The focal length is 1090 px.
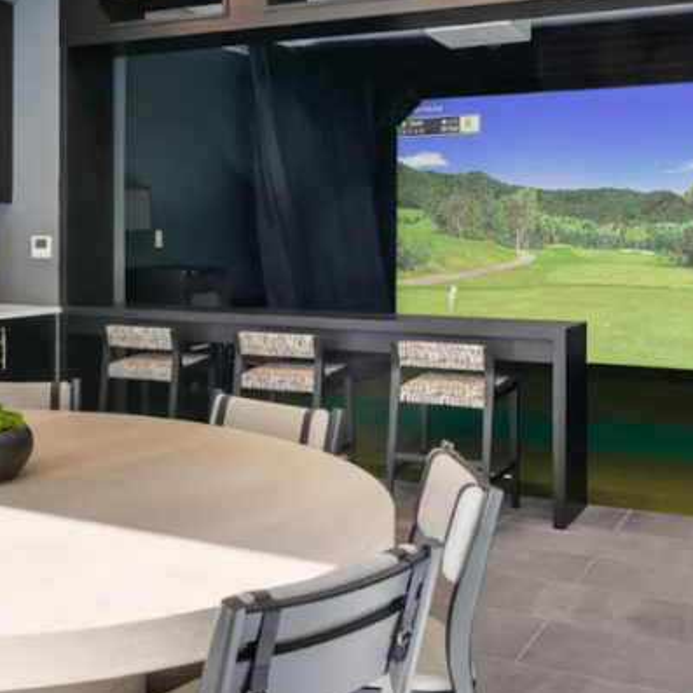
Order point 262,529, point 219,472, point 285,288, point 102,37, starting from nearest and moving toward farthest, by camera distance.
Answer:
point 262,529 < point 219,472 < point 102,37 < point 285,288

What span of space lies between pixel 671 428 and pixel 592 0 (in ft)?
11.8

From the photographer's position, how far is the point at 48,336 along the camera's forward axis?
5.76 meters

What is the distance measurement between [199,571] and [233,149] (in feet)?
24.2

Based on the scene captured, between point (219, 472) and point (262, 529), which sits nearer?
point (262, 529)

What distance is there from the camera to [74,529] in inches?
72.1

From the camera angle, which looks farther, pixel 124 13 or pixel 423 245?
pixel 423 245

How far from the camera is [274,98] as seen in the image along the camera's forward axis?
8.47m

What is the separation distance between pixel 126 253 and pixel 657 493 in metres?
3.50

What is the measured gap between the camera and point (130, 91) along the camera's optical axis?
23.5ft

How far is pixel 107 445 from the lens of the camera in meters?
2.59

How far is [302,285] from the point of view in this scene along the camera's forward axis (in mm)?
8706

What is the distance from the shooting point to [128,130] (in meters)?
7.01

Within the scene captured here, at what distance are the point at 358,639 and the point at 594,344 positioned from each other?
8.21 meters

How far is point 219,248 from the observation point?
856cm

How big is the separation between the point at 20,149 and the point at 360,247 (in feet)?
13.3

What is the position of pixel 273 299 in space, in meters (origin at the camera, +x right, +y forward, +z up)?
(-0.58, 8.46, 0.37)

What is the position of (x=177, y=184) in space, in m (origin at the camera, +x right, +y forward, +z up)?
(-1.26, 7.96, 1.21)

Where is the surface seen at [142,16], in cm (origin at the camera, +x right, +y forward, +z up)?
(-111, 577, 180)

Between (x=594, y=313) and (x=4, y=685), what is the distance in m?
8.47

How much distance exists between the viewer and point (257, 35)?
537cm

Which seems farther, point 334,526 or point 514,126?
point 514,126

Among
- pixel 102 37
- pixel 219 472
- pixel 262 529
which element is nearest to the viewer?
pixel 262 529
